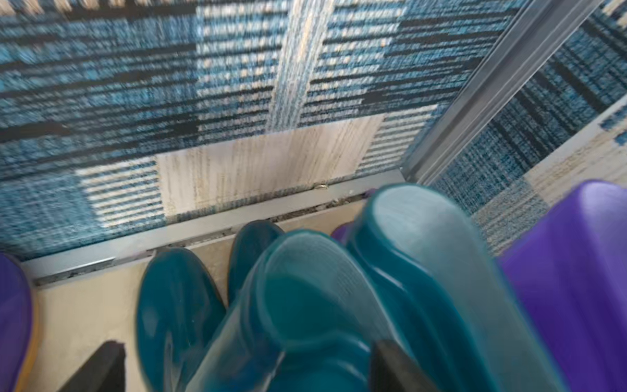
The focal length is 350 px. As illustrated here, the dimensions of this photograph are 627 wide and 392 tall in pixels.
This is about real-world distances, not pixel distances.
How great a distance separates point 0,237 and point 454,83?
50.2cm

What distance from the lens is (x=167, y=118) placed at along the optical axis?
0.279 meters

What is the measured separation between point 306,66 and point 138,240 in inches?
10.30

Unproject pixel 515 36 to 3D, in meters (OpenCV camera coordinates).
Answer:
(0.188, -0.144, 0.368)

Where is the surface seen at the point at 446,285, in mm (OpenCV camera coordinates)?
(42, 27, 129)

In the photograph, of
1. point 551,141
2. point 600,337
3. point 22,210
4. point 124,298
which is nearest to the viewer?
point 600,337

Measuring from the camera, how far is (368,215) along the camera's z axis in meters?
0.132

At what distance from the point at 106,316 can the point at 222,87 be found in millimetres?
239

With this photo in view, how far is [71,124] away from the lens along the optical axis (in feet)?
0.785

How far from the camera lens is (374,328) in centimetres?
11.3

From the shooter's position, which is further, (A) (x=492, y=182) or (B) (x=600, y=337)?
(A) (x=492, y=182)

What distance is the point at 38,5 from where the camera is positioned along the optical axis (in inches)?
6.64

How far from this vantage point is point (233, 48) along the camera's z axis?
254 millimetres

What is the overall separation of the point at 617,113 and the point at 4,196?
0.528m

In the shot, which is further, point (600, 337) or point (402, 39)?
point (402, 39)

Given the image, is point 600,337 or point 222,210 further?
point 222,210

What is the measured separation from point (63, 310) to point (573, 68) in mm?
524

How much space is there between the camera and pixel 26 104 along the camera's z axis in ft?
0.688

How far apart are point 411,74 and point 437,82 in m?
0.046

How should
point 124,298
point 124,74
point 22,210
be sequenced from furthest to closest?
1. point 124,298
2. point 22,210
3. point 124,74

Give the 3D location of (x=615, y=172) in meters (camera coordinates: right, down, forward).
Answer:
(0.253, -0.022, 0.356)

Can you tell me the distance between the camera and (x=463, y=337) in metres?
0.124

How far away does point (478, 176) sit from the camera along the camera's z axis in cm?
48.0
